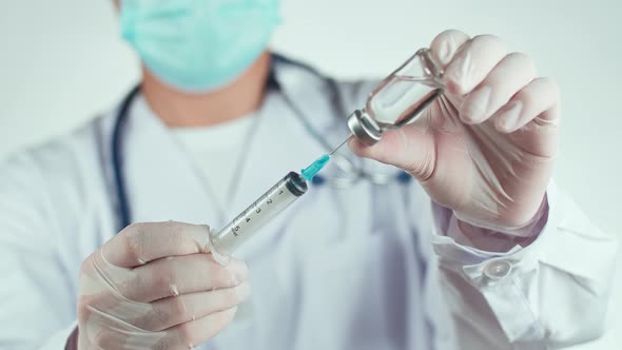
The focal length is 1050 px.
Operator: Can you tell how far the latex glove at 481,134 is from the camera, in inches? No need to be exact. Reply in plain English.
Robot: Along the camera's viewing axis, the latex glove at 481,134 is 26 in out.
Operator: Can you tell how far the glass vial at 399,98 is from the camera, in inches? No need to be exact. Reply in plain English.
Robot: Along the camera's viewing axis, the glass vial at 399,98 is 23 in out.
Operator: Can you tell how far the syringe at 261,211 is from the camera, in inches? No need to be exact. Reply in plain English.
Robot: Along the camera's viewing axis, the syringe at 261,211 is 25 in out.
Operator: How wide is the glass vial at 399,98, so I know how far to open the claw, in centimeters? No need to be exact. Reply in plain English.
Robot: The glass vial at 399,98 measures 3 cm across.
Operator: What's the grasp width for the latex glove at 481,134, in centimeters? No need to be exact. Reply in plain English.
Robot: From the image, the width of the latex glove at 481,134 is estimated at 12 cm.
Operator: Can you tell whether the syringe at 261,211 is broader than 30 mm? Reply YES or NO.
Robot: NO
